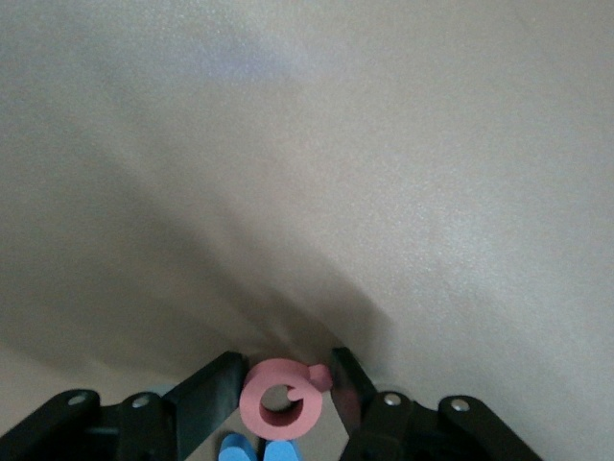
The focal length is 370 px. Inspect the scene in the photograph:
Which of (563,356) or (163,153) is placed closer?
(163,153)

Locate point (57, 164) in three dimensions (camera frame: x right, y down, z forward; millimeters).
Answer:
(-88, -24, 129)

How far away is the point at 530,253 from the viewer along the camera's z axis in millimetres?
145

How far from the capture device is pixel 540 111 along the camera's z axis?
0.134 metres

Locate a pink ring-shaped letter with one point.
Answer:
(281, 400)

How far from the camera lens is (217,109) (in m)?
0.128

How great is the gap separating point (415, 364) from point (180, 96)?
0.136m

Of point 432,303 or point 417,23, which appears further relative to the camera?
point 432,303

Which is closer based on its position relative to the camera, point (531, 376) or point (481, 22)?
point (481, 22)

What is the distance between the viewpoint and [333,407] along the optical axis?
0.507 ft

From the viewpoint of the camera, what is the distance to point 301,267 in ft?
0.464

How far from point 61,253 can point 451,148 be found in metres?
0.148

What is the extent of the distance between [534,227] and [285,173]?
0.323 ft

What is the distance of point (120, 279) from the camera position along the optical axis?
0.454 feet

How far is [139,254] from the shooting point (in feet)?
0.449

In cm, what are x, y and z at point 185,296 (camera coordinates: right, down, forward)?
(-4.7, 2.3, 14.1)

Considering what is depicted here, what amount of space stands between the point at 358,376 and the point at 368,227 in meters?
0.054

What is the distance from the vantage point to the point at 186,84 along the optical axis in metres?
0.126
